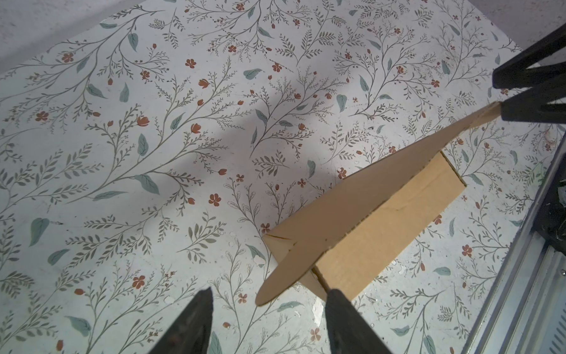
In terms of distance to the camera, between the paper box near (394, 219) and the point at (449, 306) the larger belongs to the point at (449, 306).
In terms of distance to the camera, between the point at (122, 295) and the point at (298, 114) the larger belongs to the point at (298, 114).
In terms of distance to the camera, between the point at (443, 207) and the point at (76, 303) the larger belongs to the point at (76, 303).
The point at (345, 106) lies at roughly 0.37 m from the camera.
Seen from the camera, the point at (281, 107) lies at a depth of 0.34 m.
